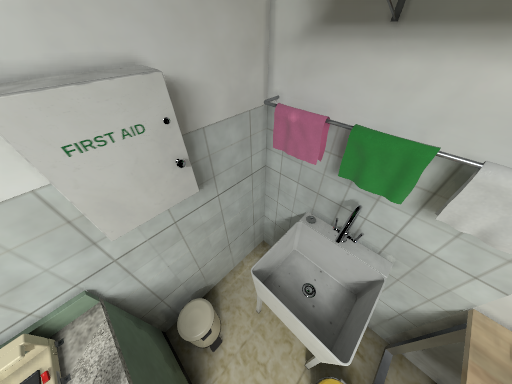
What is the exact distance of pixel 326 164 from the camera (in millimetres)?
999

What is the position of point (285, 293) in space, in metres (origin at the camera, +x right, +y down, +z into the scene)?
(0.195, 0.670, 1.188)

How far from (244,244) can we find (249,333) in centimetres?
71.3

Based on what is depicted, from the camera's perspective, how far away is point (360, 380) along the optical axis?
127.5 cm

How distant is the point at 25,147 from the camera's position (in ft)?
1.27

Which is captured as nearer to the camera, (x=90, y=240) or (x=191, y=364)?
(x=90, y=240)

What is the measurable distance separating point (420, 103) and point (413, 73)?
0.10 metres

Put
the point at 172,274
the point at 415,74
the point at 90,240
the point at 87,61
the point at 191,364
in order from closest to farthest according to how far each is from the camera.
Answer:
the point at 87,61 → the point at 415,74 → the point at 90,240 → the point at 172,274 → the point at 191,364

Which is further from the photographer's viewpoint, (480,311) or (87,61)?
(480,311)

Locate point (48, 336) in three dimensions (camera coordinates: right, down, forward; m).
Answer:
(-0.866, 0.603, 0.752)

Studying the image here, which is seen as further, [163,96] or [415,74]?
[415,74]

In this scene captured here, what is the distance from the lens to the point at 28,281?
635mm

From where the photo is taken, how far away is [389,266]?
39.29 inches

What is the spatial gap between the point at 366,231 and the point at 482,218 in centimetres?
51.4

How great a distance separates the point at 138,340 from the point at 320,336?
992 millimetres

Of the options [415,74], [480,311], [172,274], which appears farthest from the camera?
[172,274]

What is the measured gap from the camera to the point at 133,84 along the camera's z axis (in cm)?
46.8

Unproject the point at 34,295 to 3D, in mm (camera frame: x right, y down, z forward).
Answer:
(-824, 385, 670)

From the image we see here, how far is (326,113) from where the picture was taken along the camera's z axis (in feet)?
2.82

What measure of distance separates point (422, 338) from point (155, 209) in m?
1.64

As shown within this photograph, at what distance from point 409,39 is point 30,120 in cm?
102.5

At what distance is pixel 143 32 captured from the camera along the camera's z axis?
54.6cm

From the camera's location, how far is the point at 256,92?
3.198ft
